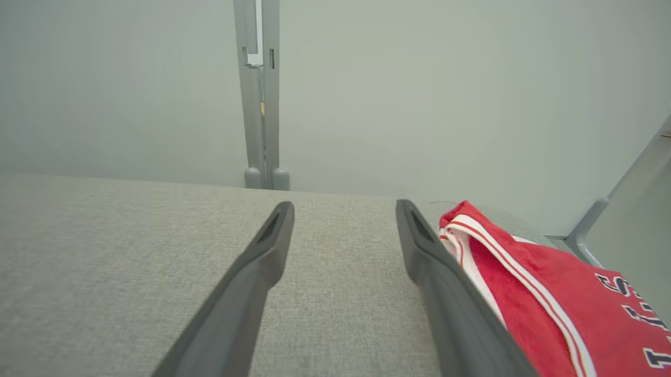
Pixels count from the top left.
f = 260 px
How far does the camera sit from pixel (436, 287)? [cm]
Its depth is about 7.1 centimetres.
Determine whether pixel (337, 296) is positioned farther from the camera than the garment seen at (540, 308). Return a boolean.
true
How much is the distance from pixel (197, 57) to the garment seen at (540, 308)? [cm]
Approximately 61.7 centimetres.
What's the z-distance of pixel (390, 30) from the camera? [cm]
It's roughly 48.6 centimetres from the lens.
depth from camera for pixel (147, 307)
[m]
I'd say 0.190 metres.
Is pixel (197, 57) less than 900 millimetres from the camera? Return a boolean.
true
